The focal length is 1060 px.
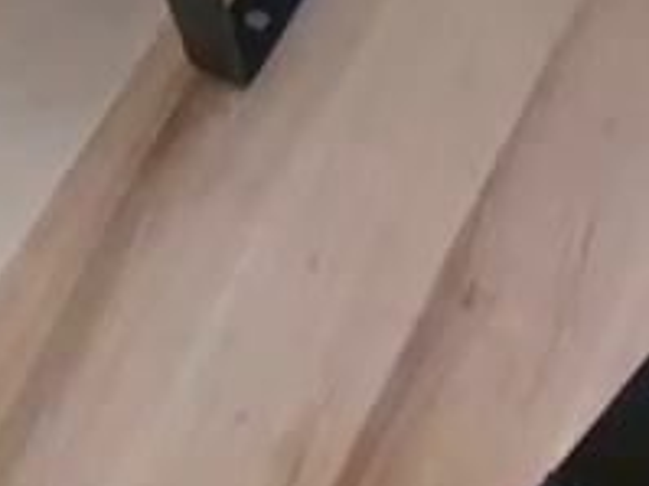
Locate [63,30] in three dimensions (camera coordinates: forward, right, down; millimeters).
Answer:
(293, -64, -54)

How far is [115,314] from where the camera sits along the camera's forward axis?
0.275 meters

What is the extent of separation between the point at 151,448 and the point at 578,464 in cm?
20.2

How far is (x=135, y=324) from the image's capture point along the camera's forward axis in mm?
274

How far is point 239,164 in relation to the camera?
284mm

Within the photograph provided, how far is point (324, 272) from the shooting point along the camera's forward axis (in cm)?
27.7

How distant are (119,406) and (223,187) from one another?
5.8 cm

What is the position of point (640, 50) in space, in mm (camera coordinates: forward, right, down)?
(290, 89, -55)

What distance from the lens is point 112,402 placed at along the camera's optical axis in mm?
270

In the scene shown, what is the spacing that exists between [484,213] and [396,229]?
2.3 centimetres

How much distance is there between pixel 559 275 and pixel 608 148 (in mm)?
39

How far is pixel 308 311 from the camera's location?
0.900 ft

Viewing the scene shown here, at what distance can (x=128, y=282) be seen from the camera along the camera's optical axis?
0.909ft

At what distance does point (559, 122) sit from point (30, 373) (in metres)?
0.145

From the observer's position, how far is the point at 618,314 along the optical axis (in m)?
0.272

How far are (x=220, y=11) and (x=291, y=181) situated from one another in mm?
53

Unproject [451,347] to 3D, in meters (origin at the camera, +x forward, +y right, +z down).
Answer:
(0.271, 0.033, 0.027)

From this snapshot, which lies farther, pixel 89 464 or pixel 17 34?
pixel 17 34

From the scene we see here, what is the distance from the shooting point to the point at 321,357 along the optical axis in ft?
0.891
